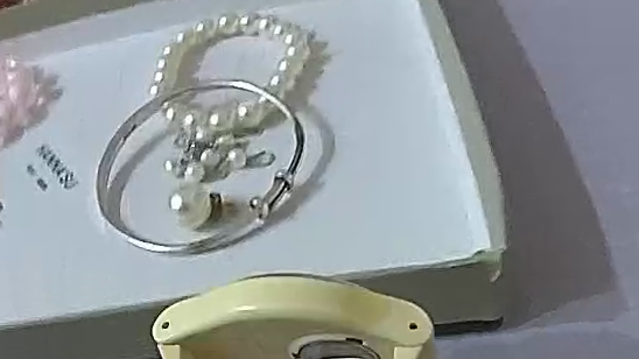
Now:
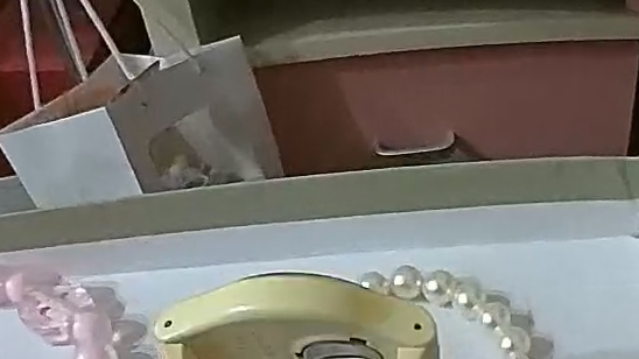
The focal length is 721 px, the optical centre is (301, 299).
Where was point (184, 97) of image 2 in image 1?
hidden
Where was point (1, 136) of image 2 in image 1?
out of view
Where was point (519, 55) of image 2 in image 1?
out of view
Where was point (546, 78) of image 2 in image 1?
out of view
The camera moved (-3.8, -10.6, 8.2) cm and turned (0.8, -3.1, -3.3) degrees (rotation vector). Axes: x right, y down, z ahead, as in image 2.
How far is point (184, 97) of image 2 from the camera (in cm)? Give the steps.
In image 1: hidden, so can't triangulate
Depth by eye ≈ 50.0 cm
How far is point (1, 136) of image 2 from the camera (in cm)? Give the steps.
In image 1: out of view, so can't triangulate
Depth by eye ≈ 49.6 cm
